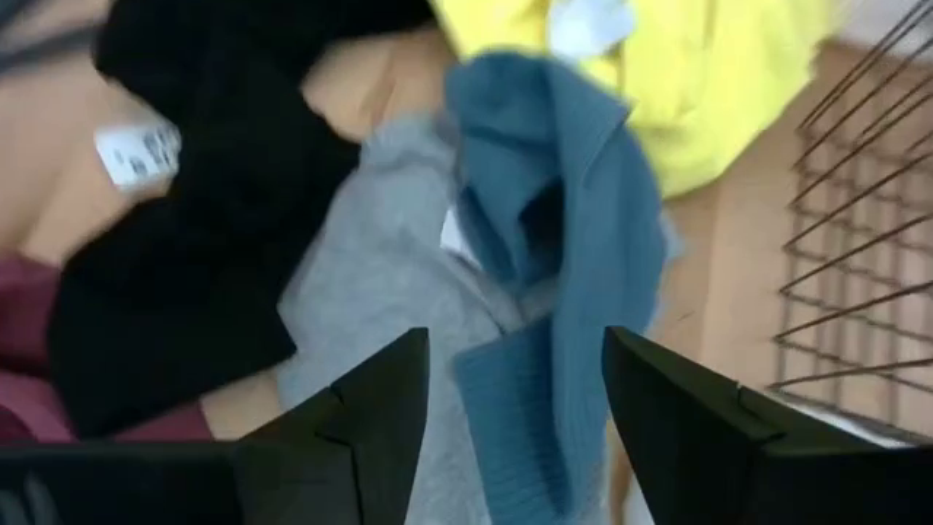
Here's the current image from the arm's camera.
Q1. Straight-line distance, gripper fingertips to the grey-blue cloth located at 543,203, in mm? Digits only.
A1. 101

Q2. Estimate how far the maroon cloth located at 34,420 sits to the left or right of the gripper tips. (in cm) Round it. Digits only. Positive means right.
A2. -16

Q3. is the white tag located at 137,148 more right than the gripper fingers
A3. no

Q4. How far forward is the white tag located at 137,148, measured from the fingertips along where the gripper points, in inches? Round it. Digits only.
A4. 6

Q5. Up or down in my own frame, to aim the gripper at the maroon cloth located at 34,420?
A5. down

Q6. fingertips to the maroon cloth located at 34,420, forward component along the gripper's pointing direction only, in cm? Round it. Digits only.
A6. 3

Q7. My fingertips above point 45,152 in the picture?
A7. no

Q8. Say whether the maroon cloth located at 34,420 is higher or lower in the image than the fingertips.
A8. lower

